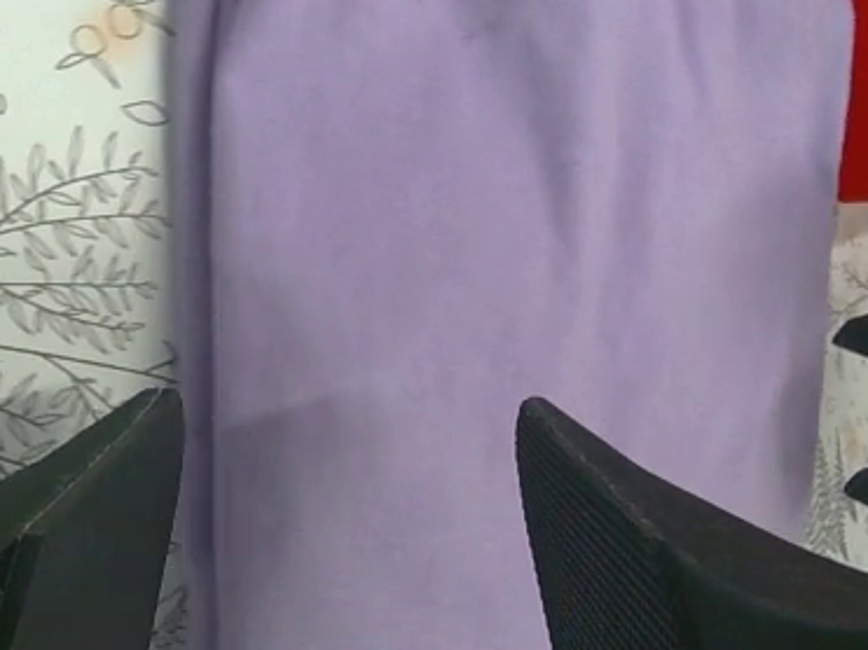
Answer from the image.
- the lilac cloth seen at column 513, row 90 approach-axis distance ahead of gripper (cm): 8.8
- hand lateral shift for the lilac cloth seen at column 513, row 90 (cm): 3.7 to the right
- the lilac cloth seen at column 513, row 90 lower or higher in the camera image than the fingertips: higher
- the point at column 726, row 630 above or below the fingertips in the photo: below
